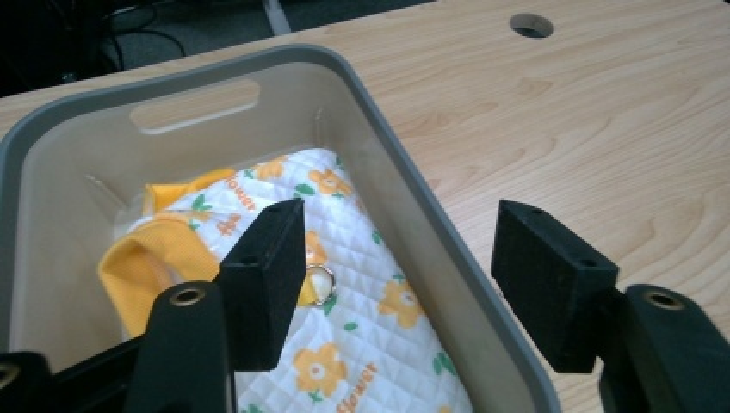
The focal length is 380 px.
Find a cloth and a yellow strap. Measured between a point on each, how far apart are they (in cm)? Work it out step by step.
Cloth: at (365, 362), depth ≈ 19.3 cm
Yellow strap: at (160, 246), depth ≈ 19.2 cm
Gap in the image plane ≈ 12.2 cm
Depth gap = 19.3 − 19.2 = 0.1 cm
Total distance = √(gap in the image plane² + depth gap²) = √(12.2² + 0.1²) = 12.2 cm
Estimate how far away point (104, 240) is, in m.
0.252
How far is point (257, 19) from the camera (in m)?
1.577
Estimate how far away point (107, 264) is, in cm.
18.7
